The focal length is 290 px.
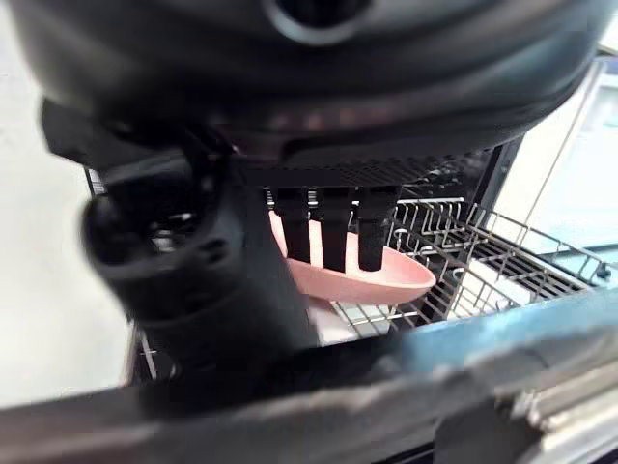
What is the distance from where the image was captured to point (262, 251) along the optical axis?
2.49 inches

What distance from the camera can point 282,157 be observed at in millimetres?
61

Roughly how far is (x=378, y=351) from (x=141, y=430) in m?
0.04

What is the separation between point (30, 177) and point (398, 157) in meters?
0.36

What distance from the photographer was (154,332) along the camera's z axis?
57 mm

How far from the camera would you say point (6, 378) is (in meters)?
0.36

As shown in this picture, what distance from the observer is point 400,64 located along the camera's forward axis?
0.04 m

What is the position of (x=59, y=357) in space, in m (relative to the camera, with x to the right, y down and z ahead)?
(-0.321, 0.147, 0.376)

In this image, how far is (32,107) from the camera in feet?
0.84

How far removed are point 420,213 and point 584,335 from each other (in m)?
0.47

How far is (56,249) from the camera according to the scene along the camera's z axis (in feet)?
1.04

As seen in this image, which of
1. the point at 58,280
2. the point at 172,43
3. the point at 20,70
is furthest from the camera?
the point at 58,280

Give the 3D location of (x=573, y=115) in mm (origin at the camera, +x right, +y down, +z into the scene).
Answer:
(482, -232, 523)

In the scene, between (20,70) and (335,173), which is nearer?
(335,173)

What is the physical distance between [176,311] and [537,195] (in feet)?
2.44

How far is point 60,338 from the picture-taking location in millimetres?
365

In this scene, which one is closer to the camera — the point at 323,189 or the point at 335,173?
the point at 335,173

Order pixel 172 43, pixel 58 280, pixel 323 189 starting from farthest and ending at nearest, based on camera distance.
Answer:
pixel 58 280 → pixel 323 189 → pixel 172 43

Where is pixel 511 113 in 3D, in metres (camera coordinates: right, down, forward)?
(0.038, -0.024, 0.054)

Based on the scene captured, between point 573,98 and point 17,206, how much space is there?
31.73 inches

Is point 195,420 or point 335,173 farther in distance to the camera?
point 335,173

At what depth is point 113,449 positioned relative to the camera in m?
0.05

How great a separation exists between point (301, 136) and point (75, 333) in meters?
0.45
